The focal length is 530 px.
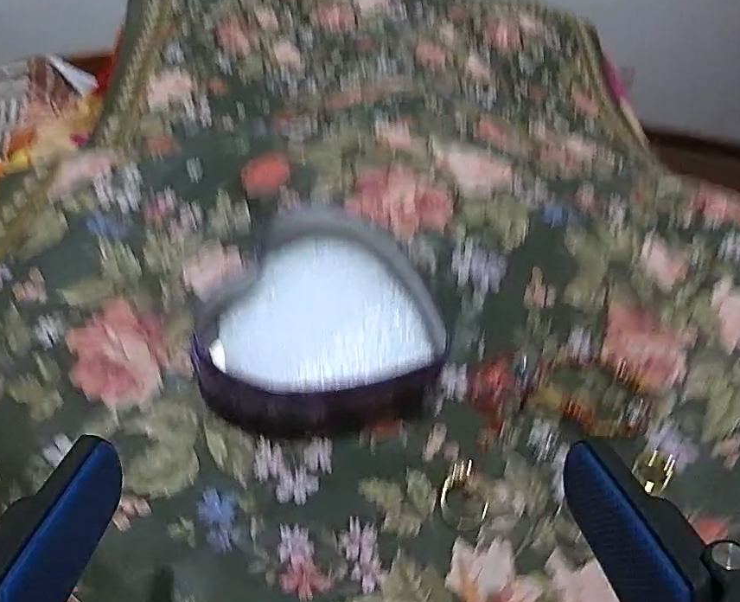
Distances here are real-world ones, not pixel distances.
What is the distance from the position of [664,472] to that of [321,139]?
0.271 meters

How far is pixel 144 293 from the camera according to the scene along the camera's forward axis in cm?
24.5

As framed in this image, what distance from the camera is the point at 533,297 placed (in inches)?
10.49

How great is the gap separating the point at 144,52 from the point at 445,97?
1.140 ft

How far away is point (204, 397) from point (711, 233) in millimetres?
329

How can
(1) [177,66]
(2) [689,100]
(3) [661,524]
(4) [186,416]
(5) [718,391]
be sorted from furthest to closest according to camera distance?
1. (2) [689,100]
2. (1) [177,66]
3. (5) [718,391]
4. (4) [186,416]
5. (3) [661,524]

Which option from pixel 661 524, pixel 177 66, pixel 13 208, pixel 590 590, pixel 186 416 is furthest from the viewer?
pixel 177 66

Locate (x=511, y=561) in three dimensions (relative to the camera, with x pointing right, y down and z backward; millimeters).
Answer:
(53, 96, -175)

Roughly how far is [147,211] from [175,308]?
79mm

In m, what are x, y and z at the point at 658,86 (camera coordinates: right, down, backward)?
(1.097, -0.795, -1.675)

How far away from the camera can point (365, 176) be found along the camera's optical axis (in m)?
0.298

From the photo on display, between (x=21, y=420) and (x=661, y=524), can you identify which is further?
(x=21, y=420)

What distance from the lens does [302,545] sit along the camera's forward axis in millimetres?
171

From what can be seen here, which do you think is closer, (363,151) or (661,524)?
(661,524)

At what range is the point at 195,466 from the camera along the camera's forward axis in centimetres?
18.8

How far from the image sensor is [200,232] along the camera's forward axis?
0.278 m

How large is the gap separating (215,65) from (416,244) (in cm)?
40.9

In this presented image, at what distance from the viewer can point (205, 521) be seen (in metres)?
0.171

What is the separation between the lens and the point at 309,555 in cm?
16.8

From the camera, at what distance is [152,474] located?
0.594 ft

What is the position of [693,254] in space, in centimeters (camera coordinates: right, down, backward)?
(21.5, -2.9, -30.5)

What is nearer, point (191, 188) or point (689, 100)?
point (191, 188)

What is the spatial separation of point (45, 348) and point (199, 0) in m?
0.548
